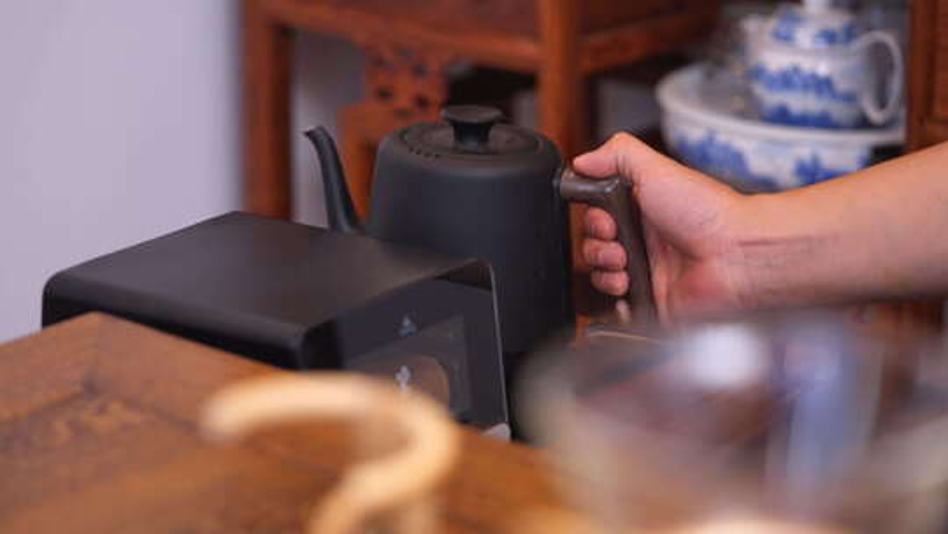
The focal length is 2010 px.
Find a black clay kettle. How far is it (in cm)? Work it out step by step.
Location: (490, 211)
Endpoints: (311, 130), (648, 285)
Size in the image = sqrt((648 - 311)**2 + (285 - 130)**2) = 371 px
True size ~ 25.1 cm
Depth = focal length * true size / size in the image = 2010 * 25.1 / 371 = 136.0 cm
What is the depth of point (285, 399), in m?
0.825
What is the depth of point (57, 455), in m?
1.056
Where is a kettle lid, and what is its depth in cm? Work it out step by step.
Location: (471, 136)
Endpoints: (401, 132), (539, 137)
Size in the image = sqrt((539 - 401)**2 + (137 - 132)**2) = 138 px
True size ~ 9.5 cm
Depth = focal length * true size / size in the image = 2010 * 9.5 / 138 = 138.4 cm
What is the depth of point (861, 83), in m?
2.001
